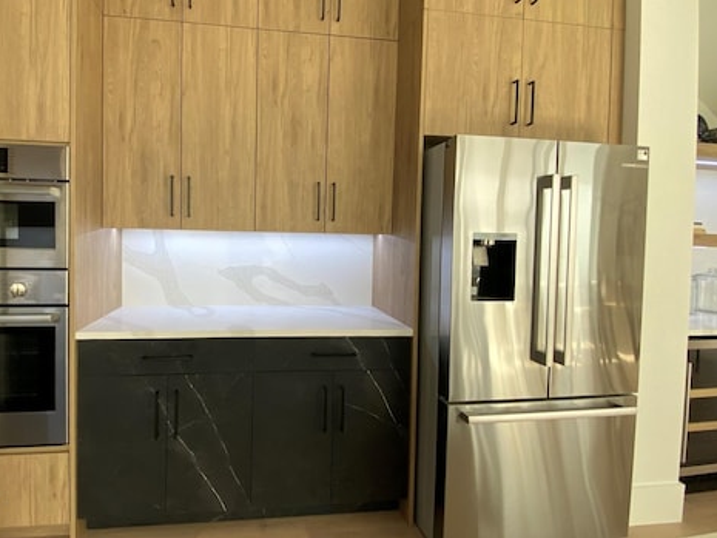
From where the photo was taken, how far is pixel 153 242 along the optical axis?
2493 mm

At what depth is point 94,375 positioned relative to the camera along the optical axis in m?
1.86

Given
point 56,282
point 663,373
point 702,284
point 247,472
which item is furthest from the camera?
point 702,284

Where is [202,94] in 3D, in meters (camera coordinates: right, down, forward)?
(-0.77, -0.86, 2.15)

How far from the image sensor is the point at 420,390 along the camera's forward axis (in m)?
2.21

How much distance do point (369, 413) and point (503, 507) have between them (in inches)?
25.6

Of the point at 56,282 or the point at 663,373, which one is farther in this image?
the point at 663,373

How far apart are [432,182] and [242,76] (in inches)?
42.1

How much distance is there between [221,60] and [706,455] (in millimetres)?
3297

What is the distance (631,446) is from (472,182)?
1377mm

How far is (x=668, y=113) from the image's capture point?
92.4 inches

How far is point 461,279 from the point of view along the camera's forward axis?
193 cm

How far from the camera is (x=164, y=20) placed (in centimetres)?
206

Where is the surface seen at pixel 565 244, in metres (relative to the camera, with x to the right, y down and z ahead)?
(0.82, -0.11, 1.98)

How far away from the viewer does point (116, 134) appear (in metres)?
2.07

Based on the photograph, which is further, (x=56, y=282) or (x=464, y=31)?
(x=464, y=31)

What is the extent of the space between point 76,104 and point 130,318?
101 cm

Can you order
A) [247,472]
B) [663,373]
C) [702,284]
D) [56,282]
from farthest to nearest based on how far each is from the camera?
[702,284]
[663,373]
[247,472]
[56,282]

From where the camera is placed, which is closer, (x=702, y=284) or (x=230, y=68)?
(x=230, y=68)

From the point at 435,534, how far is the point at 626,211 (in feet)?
5.20

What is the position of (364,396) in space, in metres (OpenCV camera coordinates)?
(0.02, 0.59, 2.18)

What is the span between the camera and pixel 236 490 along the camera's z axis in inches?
81.2

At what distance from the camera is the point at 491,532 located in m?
2.05
